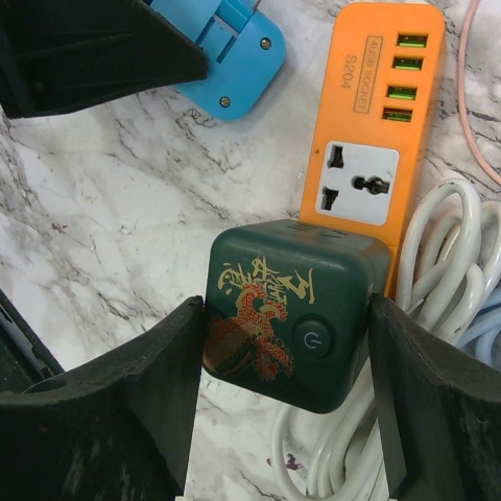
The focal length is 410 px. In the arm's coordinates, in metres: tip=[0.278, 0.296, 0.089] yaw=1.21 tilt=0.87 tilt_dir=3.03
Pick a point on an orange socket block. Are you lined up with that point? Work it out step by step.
Orange socket block: at (384, 70)
Going straight down, the gripper lands at: (296, 307)
Error right in the picture: about 0.028 m
Error up in the picture: about 0.097 m
Picture right, in the arm's axes = (cos(yaw), sin(yaw)) = (cos(1.21), sin(1.21)) = (0.353, 0.936)
Picture up, in the arm's axes = (-sin(yaw), cos(yaw)) = (-0.936, 0.353)
Move = error right * picture right + error up * picture up = 0.028 * (0.353, 0.936) + 0.097 * (-0.936, 0.353) = (-0.081, 0.060) m
Target = tip + move = (0.278, 0.296) + (-0.081, 0.060) = (0.197, 0.356) m
Length of the move = sqrt((-0.081)^2 + 0.060^2) = 0.101 m
Lined up (within 0.02 m)? 0.101 >= 0.02, so no
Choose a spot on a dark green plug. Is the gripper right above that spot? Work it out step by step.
Dark green plug: at (291, 284)
Going straight down, the gripper lands at: (296, 307)
Error right in the picture: about 0.004 m
Error up in the picture: about 0.010 m
Picture right, in the arm's axes = (cos(yaw), sin(yaw)) = (cos(1.21), sin(1.21)) = (0.353, 0.936)
Picture up, in the arm's axes = (-sin(yaw), cos(yaw)) = (-0.936, 0.353)
Move = error right * picture right + error up * picture up = 0.004 * (0.353, 0.936) + 0.010 * (-0.936, 0.353) = (-0.008, 0.007) m
Target = tip + move = (0.278, 0.296) + (-0.008, 0.007) = (0.270, 0.303) m
Length of the move = sqrt((-0.008)^2 + 0.007^2) = 0.011 m
Lined up (within 0.02 m)? 0.011 < 0.02, so yes
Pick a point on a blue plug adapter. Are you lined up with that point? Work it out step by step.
Blue plug adapter: at (242, 44)
Going straight down, the gripper lands at: (296, 307)
Error right in the picture: about -0.045 m
Error up in the picture: about 0.126 m
Picture right, in the arm's axes = (cos(yaw), sin(yaw)) = (cos(1.21), sin(1.21)) = (0.353, 0.936)
Picture up, in the arm's axes = (-sin(yaw), cos(yaw)) = (-0.936, 0.353)
Move = error right * picture right + error up * picture up = -0.045 * (0.353, 0.936) + 0.126 * (-0.936, 0.353) = (-0.134, 0.002) m
Target = tip + move = (0.278, 0.296) + (-0.134, 0.002) = (0.144, 0.298) m
Length of the move = sqrt((-0.134)^2 + 0.002^2) = 0.134 m
Lined up (within 0.02 m)? 0.134 >= 0.02, so no
